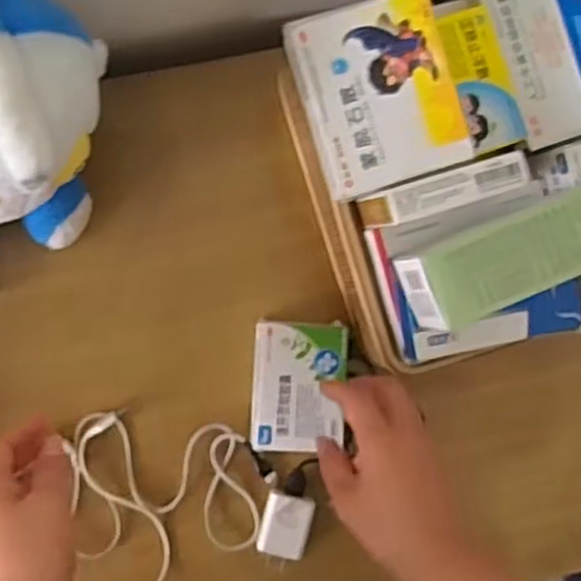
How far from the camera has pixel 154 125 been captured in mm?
621

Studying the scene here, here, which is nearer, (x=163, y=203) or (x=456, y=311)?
(x=456, y=311)

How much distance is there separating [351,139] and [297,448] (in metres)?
0.25

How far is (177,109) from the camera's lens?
2.046 ft

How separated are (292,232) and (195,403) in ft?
0.54

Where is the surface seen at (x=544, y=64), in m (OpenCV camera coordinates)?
(0.184, -0.164, 0.567)

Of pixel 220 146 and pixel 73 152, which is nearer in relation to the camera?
pixel 73 152

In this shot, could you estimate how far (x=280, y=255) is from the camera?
0.65m

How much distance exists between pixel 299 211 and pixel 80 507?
29.6cm

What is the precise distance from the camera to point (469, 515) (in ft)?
2.13

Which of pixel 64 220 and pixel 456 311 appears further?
pixel 64 220

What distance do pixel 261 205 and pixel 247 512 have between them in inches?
9.84

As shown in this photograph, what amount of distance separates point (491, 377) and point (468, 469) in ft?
0.26

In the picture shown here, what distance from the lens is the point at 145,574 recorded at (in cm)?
62.0

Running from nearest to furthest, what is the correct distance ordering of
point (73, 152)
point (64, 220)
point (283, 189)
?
point (73, 152) → point (64, 220) → point (283, 189)

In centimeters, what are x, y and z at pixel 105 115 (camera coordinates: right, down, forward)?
(-14.8, -13.9, 61.1)

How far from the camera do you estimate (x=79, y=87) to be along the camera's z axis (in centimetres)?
45.1

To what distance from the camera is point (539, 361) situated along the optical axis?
2.210 ft

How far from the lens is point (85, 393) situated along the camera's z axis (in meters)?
0.62

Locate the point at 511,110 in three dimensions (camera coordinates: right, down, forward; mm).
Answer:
(157, -129, 558)

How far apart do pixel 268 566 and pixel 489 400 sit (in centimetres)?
22.9

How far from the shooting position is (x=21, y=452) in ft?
1.65

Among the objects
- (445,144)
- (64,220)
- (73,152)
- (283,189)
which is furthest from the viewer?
(283,189)
